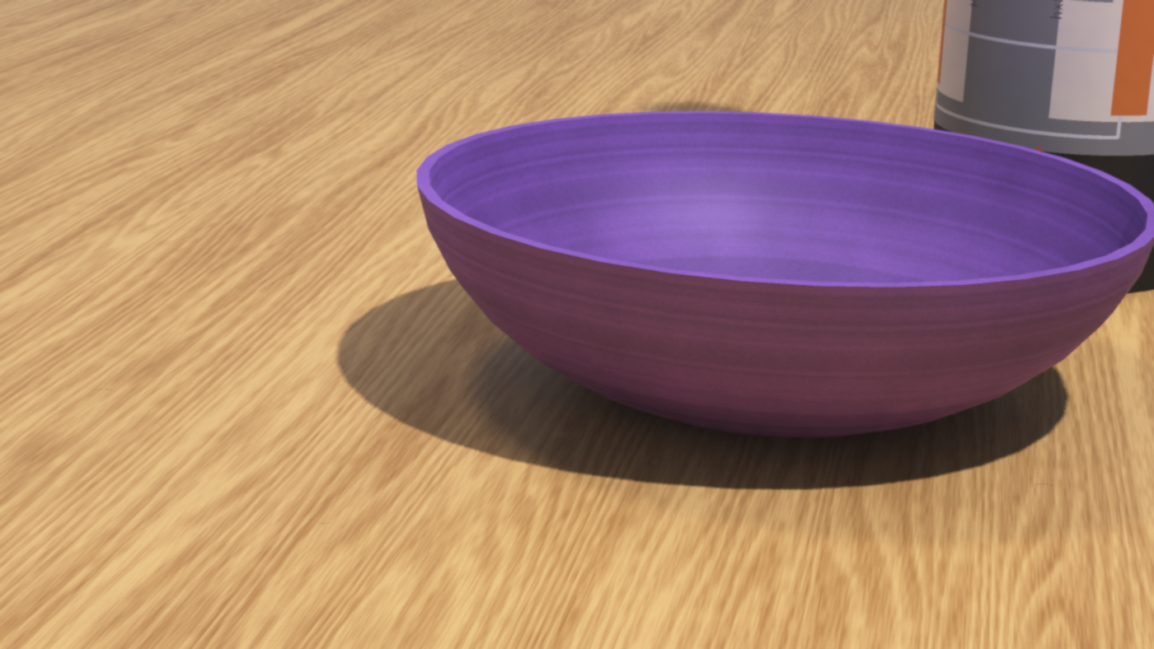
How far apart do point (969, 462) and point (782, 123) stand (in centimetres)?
14.3

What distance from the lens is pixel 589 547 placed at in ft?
1.407

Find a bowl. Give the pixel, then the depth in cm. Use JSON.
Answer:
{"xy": [783, 229], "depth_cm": 58.9}

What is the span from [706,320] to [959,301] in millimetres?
51

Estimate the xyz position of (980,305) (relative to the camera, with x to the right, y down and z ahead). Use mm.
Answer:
(81, -4, 443)

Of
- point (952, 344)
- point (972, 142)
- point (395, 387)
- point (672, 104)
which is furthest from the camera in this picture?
point (672, 104)

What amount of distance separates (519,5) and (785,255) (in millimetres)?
526

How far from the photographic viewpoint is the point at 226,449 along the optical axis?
473mm

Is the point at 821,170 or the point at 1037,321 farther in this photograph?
the point at 821,170

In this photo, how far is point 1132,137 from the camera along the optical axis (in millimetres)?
606

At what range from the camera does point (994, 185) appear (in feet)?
1.870

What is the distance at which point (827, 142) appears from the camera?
0.593 m

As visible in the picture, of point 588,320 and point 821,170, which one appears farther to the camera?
point 821,170

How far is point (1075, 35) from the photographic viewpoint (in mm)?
598

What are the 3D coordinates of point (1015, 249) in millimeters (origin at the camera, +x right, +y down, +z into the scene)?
(111, -19, 558)

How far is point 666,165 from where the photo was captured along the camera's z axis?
0.591 metres

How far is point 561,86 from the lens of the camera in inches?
34.89

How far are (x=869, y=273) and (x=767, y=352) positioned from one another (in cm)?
13.9
